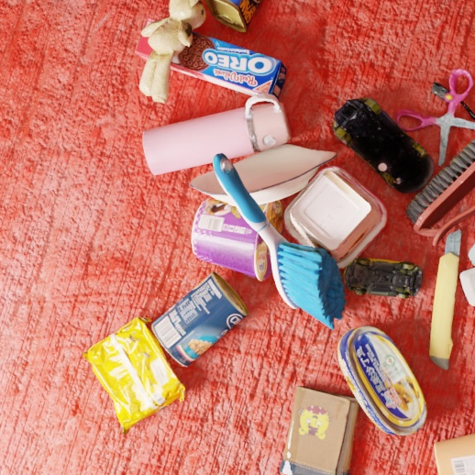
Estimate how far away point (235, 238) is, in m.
1.069
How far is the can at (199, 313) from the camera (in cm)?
111.9
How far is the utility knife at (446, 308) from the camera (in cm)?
110.5
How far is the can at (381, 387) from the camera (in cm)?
107.8
